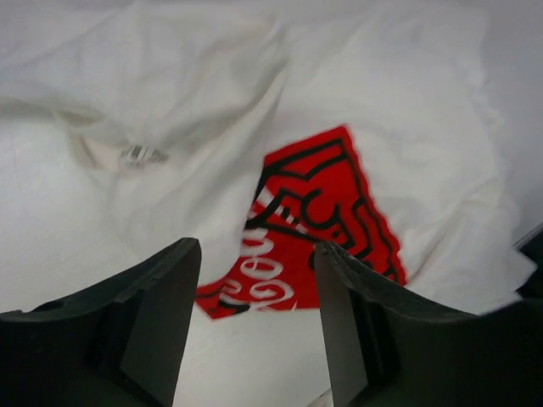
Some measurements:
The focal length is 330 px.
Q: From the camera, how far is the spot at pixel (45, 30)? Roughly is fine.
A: 27 cm.
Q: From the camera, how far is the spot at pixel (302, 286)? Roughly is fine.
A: 32 cm.
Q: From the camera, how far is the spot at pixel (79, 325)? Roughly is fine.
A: 6 cm.
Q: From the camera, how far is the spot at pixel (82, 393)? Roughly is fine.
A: 6 cm.
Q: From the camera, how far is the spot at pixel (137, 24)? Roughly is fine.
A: 29 cm.
